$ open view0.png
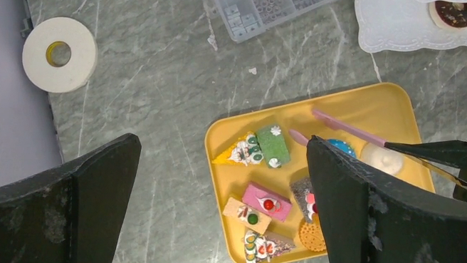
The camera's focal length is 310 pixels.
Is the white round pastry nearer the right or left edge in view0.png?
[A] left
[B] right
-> [B]
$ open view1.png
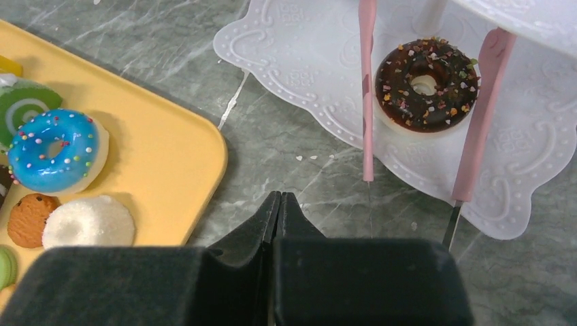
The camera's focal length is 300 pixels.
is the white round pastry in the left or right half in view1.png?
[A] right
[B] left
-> [B]
